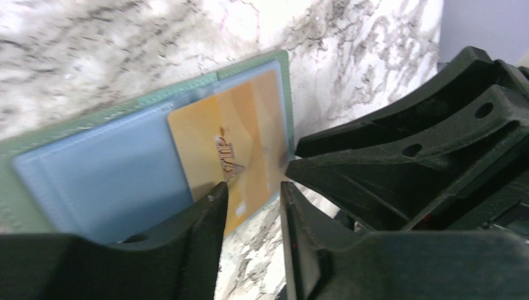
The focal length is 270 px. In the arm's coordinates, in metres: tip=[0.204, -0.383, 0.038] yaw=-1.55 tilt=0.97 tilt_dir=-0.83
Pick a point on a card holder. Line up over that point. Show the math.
Card holder: pixel (103, 177)
Where the gripper would land: (227, 176)
Gap right in the image ≈ -0.065 m
Gap up in the image ≈ 0.017 m
Image right, in the arm's axes = (cos(yaw), sin(yaw)) = (cos(-1.55), sin(-1.55)) = (0.021, -1.000)
Image up, in the arm's axes = (-sin(yaw), cos(yaw)) = (1.000, 0.021)
Move = gap right * image right + gap up * image up = -0.065 * (0.021, -1.000) + 0.017 * (1.000, 0.021) = (0.016, 0.065) m
Target = tip + move = (0.204, -0.383) + (0.016, 0.065) = (0.220, -0.318) m
Distance to move = sqrt(0.016^2 + 0.065^2) = 0.067 m
Lined up before the move (within 0.02 m)? 0.067 >= 0.02, so no
